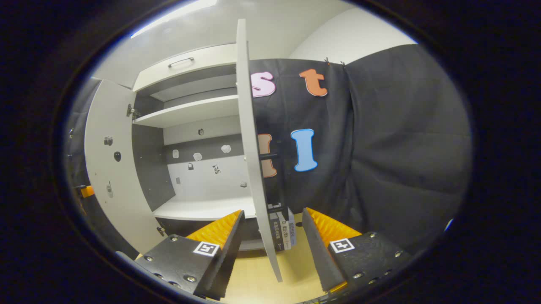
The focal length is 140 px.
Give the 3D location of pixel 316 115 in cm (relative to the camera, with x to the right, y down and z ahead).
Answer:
(29.6, -29.5, 81.7)

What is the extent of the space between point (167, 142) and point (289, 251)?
0.879 meters

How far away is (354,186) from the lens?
2.948 ft

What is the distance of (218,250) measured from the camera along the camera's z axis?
6.2 cm

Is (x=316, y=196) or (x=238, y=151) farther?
(x=316, y=196)

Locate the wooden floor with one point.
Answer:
[258,270]

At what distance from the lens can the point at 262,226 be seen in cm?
16.4

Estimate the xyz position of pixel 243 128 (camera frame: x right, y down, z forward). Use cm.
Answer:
(-3.2, -3.4, 14.9)

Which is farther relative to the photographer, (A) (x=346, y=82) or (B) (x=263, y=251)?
(A) (x=346, y=82)

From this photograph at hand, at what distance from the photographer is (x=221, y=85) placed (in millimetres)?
461

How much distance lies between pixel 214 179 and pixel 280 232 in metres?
0.423

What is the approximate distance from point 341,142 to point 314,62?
710mm

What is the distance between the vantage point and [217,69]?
0.315 m

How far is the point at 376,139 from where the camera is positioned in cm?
65.4

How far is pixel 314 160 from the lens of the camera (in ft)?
2.847

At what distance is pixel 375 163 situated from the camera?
0.676 meters

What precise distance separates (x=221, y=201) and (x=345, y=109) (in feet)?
3.304

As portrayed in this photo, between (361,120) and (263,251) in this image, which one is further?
(361,120)
